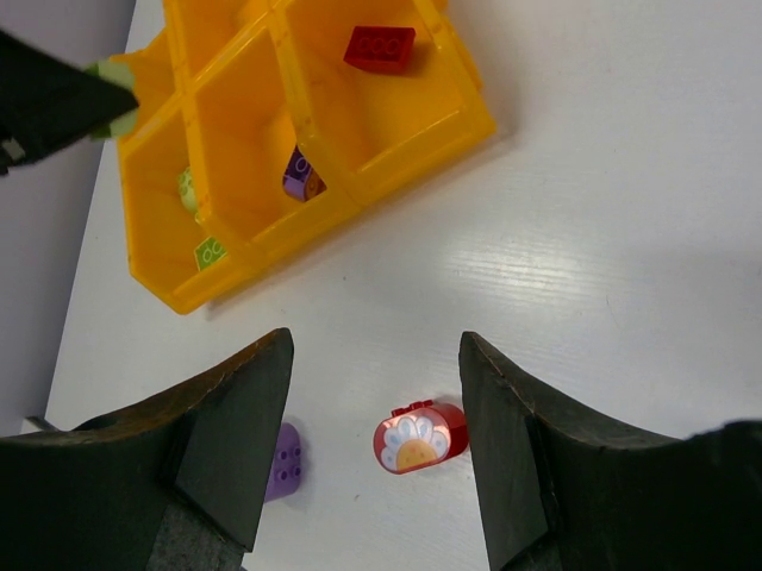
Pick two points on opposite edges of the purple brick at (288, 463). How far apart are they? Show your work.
Real size ≈ 5.6 cm
Opposite edges: (281, 497), (296, 430)
Size in pixels = √((296 - 281)² + (497 - 430)²) = 69 px
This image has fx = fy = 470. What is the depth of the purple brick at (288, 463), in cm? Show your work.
Distance = focal length × real size / size in pixels = 470 × 5.6 / 69 = 38.1 cm
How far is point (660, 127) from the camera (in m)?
0.291
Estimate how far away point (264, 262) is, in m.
0.422
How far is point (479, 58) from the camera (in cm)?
36.6
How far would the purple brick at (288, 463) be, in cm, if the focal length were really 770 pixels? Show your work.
Distance = focal length × real size / size in pixels = 770 × 5.6 / 69 = 62.5 cm
